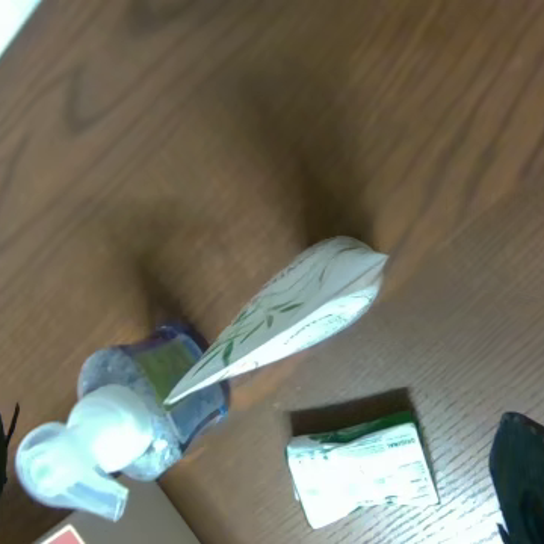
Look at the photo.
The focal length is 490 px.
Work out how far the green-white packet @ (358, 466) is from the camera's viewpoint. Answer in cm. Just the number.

30.5

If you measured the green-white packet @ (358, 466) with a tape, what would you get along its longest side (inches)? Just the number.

3.3

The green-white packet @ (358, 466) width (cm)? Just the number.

4.7

